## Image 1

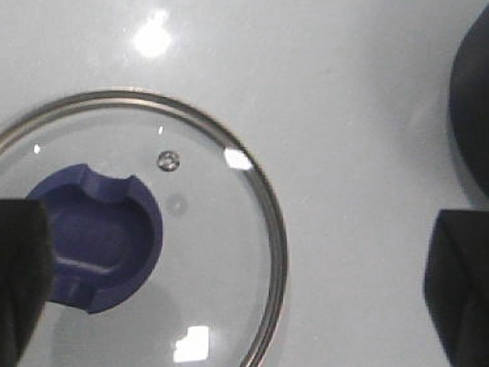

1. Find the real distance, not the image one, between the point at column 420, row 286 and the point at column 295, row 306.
6.0 cm
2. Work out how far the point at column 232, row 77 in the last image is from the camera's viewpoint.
34.0 cm
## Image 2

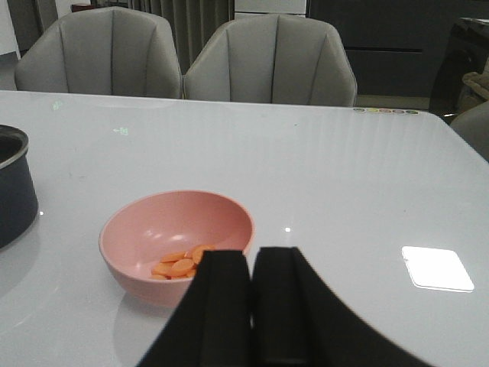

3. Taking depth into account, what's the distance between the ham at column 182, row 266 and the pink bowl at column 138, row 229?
6.0 cm
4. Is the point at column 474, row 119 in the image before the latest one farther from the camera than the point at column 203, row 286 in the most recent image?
yes
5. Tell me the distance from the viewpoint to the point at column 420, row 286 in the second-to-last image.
31.8 cm
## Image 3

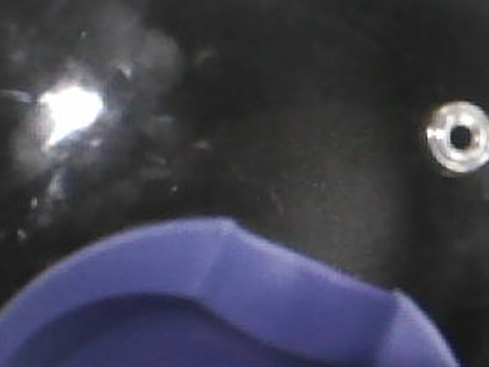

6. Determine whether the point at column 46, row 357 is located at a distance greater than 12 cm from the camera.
no
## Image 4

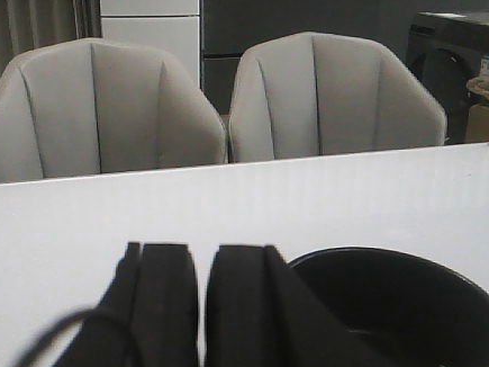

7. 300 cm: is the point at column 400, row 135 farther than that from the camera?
no
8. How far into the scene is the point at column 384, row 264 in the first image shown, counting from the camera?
31.9 cm
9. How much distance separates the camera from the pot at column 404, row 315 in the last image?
50.1 cm
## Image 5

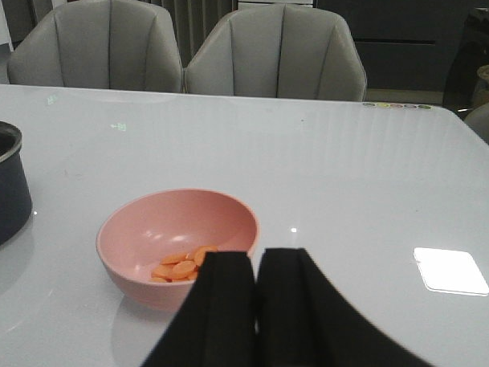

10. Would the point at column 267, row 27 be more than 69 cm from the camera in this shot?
yes
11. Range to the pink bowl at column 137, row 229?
37.4 cm
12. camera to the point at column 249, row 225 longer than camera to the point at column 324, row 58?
no
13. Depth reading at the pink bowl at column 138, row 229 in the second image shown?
37.1 cm
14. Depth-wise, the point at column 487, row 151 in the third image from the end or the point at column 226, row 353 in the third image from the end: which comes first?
the point at column 226, row 353 in the third image from the end
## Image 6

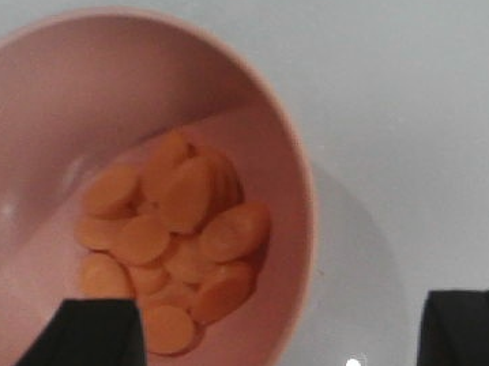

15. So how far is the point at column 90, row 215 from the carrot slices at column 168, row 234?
3.3 cm
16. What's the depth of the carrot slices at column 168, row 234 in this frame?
23.8 cm
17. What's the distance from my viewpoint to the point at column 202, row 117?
23.9 cm
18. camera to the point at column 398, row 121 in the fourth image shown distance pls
118.6 cm
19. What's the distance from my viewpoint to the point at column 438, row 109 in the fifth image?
76.4 cm
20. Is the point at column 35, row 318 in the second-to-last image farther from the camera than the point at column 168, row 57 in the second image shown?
no
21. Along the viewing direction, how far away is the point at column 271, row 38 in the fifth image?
104.5 cm
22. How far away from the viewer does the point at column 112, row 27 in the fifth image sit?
109.2 cm
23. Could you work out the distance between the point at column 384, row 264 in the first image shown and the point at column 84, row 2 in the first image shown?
20.9 cm
